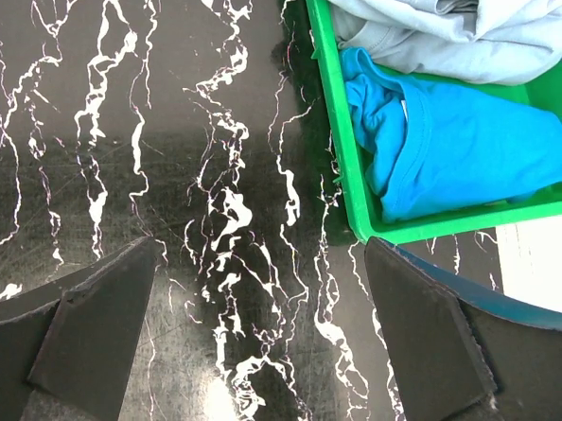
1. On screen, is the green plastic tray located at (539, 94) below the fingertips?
No.
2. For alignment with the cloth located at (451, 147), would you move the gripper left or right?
Right.
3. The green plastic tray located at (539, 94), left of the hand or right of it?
Right.
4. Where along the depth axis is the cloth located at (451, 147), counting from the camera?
0.325 metres.
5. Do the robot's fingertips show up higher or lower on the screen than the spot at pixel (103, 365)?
Higher.
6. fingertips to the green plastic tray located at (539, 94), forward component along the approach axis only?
0.236 metres.
